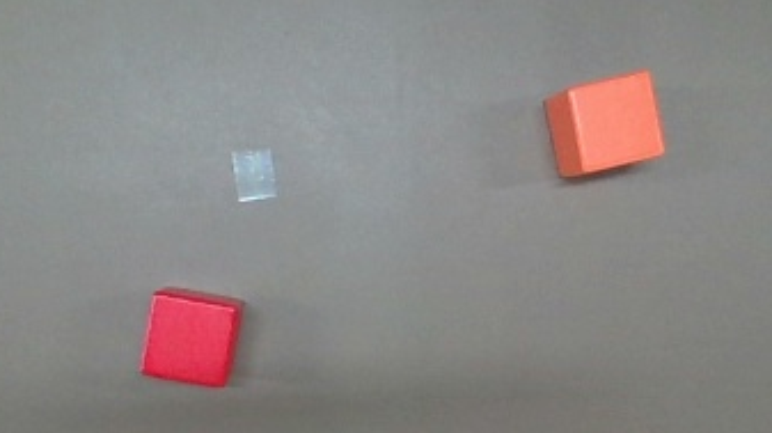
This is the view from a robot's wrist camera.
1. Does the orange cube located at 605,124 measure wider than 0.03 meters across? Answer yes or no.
Yes
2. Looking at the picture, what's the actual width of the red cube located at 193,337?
Roughly 0.055 meters.
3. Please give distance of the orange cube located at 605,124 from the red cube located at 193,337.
Around 0.265 meters.
